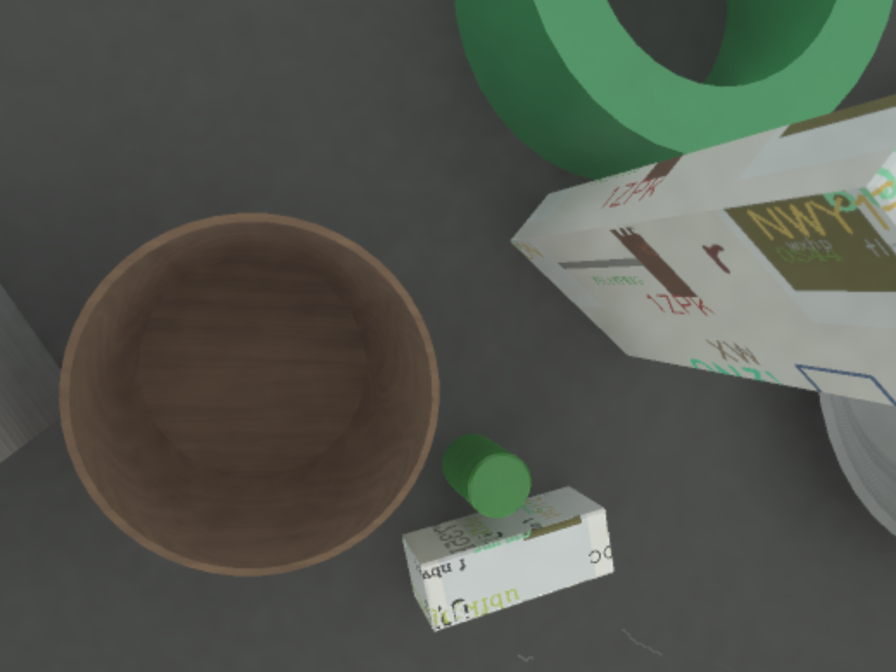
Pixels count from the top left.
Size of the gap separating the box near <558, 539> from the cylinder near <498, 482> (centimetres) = 0.7
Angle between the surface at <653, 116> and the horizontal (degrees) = 0
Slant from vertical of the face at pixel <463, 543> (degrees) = 1
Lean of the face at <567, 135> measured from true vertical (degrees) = 0
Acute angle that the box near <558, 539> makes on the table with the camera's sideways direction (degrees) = 11
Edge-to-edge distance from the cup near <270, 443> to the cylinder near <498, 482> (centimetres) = 2.7
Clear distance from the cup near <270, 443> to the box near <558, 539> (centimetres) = 3.3
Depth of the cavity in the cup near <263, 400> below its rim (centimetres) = 5.6
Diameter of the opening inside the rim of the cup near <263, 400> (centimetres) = 7.3
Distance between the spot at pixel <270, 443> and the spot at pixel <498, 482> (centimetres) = 6.7
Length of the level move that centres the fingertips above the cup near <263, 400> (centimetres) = 4.6
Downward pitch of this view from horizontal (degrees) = 73
